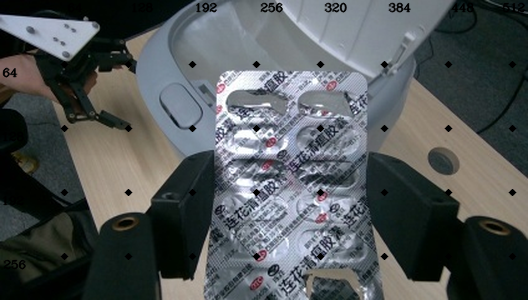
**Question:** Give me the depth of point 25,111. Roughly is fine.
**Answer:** 1.3 meters, roughly.

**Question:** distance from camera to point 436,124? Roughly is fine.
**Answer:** Approximately 0.5 meters.

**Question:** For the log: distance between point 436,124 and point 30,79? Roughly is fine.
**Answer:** ~0.6 meters

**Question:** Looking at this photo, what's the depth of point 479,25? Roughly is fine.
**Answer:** Its depth is about 1.4 meters.

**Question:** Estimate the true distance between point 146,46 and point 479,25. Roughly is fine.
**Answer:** It's about 1.8 meters.

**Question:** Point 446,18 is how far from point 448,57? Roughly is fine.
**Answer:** I'd say 0.3 meters.

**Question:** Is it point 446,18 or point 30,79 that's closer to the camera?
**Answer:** Point 30,79.

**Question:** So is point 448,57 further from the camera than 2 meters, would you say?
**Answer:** no

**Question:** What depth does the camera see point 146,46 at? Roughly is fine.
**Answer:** Approximately 0.2 meters.

